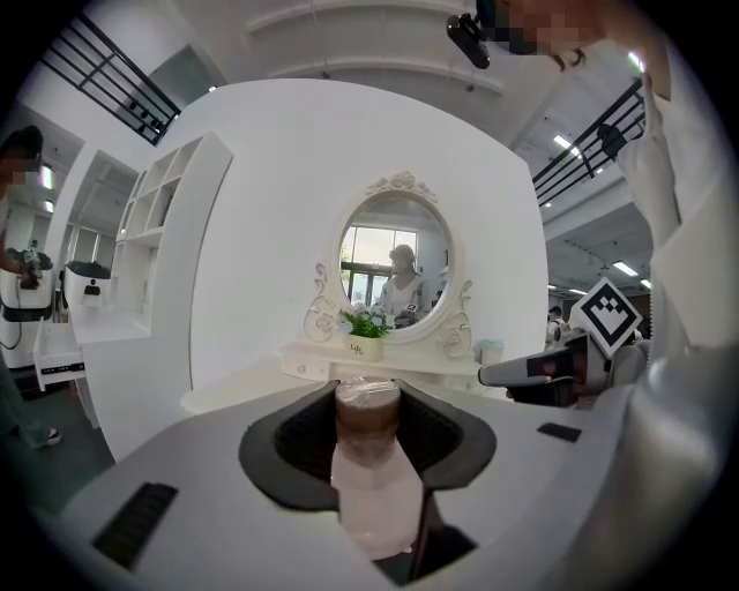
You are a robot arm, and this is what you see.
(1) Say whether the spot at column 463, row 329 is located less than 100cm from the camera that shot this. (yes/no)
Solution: yes
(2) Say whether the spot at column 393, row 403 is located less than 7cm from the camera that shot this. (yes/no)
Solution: no
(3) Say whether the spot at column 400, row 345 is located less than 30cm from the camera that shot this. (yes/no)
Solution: no
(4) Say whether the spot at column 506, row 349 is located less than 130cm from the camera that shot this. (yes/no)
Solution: yes
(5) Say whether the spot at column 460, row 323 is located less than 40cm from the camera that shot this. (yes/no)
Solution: no
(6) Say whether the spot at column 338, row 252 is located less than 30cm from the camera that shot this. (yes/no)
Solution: no
